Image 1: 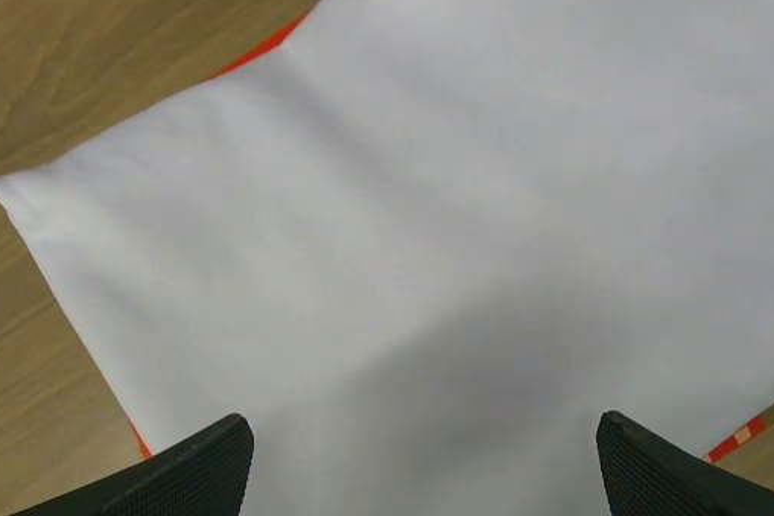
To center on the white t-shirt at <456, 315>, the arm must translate right.
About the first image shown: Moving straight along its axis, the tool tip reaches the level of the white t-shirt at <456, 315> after 0.045 metres.
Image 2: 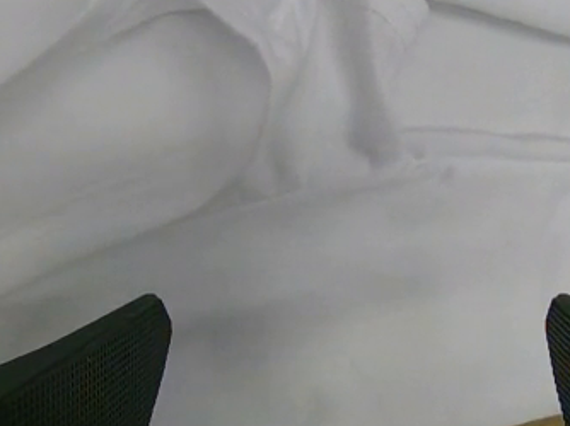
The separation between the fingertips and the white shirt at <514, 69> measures 0.124 metres.
